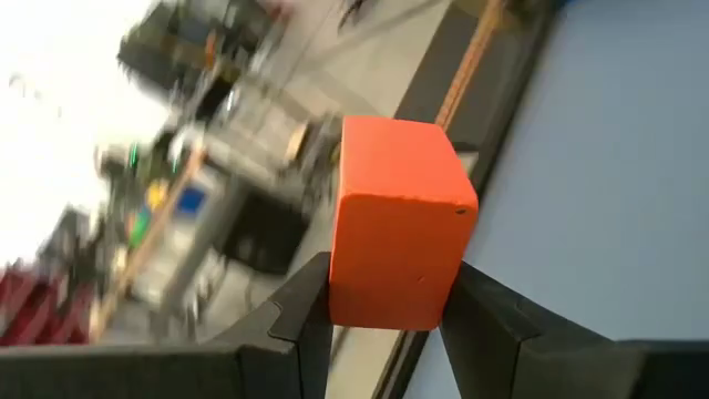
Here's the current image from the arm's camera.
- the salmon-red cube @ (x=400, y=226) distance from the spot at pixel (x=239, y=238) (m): 2.4
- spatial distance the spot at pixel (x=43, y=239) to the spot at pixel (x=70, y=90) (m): 1.2
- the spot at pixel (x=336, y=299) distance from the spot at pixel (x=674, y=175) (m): 0.3
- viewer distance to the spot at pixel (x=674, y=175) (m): 0.3
